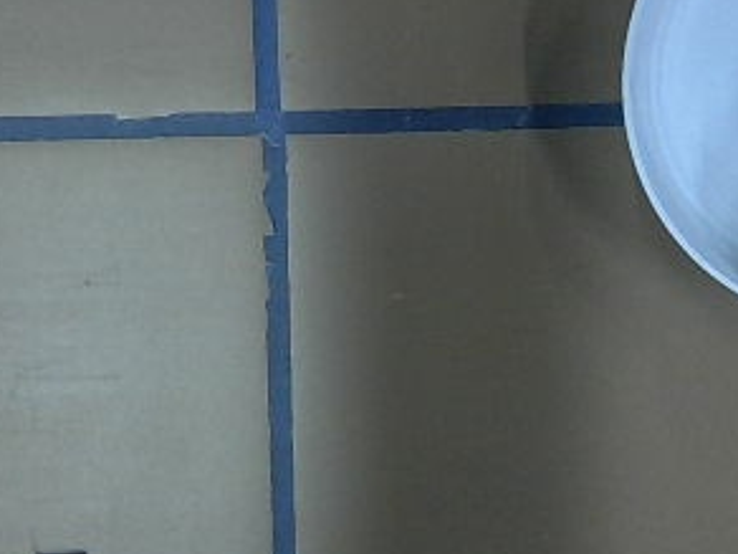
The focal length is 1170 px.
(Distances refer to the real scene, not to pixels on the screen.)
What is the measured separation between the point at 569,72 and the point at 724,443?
0.175 m

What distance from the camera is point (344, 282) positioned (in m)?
0.491

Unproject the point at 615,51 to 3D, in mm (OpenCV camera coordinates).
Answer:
(101, -92, 474)

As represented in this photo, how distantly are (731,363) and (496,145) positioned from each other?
0.456ft

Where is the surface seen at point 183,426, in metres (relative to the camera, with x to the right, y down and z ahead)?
(-0.078, 0.062, 0.503)

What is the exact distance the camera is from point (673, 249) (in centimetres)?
49.5

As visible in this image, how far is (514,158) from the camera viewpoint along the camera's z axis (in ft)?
1.582

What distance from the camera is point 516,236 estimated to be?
490mm

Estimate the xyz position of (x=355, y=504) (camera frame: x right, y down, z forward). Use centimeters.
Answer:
(-0.6, 9.7, 51.5)

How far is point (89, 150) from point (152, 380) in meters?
0.100

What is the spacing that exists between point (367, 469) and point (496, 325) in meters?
0.083

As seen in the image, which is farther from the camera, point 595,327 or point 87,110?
point 595,327

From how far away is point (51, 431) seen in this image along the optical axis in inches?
19.74

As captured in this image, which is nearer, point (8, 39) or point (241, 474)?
point (8, 39)

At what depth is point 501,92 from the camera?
0.475 m

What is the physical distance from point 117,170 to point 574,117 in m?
0.189

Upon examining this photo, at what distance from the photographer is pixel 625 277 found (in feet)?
1.630

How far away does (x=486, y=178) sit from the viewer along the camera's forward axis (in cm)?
48.4

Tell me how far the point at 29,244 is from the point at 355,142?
140mm

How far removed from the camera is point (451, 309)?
0.497 metres

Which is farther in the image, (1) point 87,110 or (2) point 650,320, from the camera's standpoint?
(2) point 650,320
